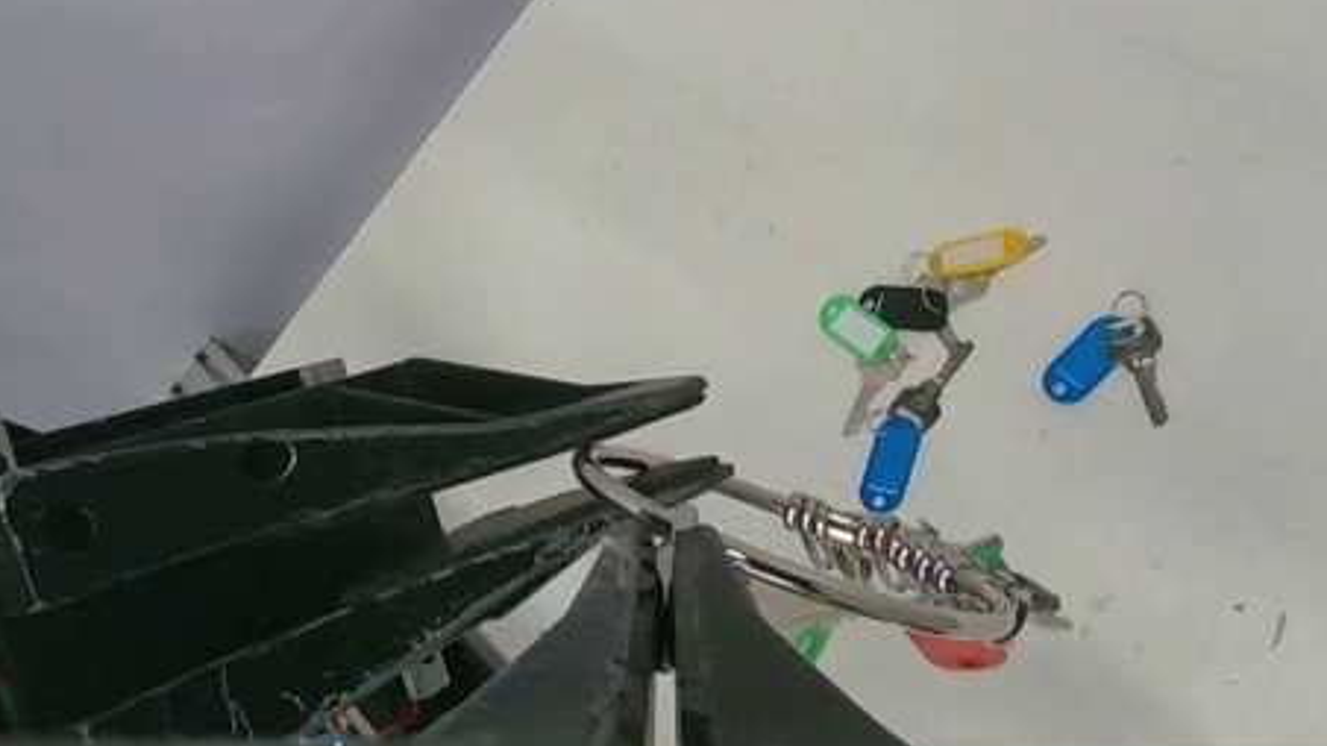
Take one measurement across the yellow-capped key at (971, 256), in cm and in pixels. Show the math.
Real size ~ 5.6 cm
Edge pixels: (929, 266), (1043, 240)
Apparent size = sqrt((1043 - 929)**2 + (266 - 240)**2) = 117 px
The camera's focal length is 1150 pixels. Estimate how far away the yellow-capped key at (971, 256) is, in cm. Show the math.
Distance from the camera = focal length * real size / apparent size = 1150 * 5.6 / 117 = 55.0 cm
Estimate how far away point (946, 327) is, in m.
0.559
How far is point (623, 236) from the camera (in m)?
0.680
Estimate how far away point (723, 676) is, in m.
0.093
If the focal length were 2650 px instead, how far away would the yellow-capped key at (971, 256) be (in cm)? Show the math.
Distance from the camera = focal length * real size / apparent size = 2650 * 5.6 / 117 = 126.8 cm
